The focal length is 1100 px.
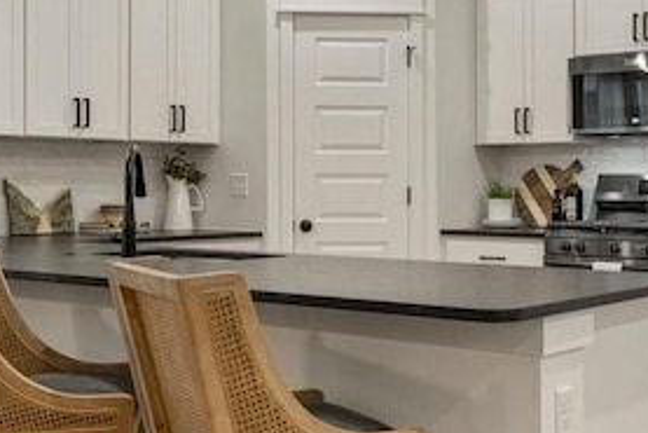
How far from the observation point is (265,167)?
5.88 m

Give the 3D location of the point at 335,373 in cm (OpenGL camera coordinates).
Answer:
(3, -38, -271)

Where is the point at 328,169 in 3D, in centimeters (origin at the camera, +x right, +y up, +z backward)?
(3, 25, -586)

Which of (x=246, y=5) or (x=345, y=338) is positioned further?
(x=246, y=5)

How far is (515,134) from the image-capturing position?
19.3ft

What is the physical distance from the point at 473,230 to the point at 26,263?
2694mm

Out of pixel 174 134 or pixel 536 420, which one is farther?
pixel 174 134

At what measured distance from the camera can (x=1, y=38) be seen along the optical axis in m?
5.15

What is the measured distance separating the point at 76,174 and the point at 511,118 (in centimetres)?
234

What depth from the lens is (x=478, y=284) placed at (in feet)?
8.78

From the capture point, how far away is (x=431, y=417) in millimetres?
2515

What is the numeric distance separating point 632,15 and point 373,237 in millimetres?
1745

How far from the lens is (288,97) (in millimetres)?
5845

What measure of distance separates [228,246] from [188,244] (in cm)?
39

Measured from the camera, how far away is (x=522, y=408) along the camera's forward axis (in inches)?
92.6

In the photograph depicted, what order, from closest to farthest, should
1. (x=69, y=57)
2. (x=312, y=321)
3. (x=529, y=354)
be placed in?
(x=529, y=354)
(x=312, y=321)
(x=69, y=57)

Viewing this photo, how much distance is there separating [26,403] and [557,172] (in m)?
3.95

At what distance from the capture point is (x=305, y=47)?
5.84 m

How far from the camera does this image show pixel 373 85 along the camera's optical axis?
5.83 m

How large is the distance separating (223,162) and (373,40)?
109cm

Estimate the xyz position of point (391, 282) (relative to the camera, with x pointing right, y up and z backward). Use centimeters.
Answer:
(17, -16, -275)

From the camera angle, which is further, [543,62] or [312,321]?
[543,62]

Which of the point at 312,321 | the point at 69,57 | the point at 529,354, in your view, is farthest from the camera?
the point at 69,57
